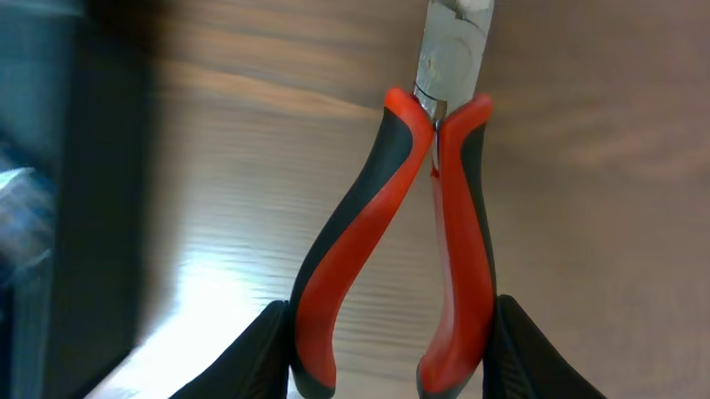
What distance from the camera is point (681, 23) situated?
0.24 m

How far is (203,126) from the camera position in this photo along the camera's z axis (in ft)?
0.74

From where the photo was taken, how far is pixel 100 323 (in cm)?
20.1

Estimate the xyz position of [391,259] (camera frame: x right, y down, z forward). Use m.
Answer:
(0.026, 0.041, 0.239)

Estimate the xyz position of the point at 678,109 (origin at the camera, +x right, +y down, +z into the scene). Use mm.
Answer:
(224, -61, 245)

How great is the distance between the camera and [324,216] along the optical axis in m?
0.23

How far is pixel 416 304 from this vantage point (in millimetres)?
242

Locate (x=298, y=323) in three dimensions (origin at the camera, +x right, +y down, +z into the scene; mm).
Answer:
(-12, 28, 81)

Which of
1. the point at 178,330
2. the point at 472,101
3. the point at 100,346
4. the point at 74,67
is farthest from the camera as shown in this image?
the point at 178,330

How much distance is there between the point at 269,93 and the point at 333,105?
0.04 meters

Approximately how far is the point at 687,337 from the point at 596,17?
0.23 m

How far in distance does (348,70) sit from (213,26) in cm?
8.9

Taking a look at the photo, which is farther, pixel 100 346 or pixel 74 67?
pixel 100 346

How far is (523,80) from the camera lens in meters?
0.24

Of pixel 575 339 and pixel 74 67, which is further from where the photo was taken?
pixel 575 339

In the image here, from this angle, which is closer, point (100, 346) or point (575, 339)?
point (100, 346)

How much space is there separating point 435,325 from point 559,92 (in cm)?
17.8

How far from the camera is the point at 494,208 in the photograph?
241 mm

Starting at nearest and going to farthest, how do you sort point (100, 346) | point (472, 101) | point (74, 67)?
point (472, 101)
point (74, 67)
point (100, 346)

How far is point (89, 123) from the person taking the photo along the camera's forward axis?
172 mm

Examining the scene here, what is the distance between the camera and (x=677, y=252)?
0.25 meters

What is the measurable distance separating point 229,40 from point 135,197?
115mm
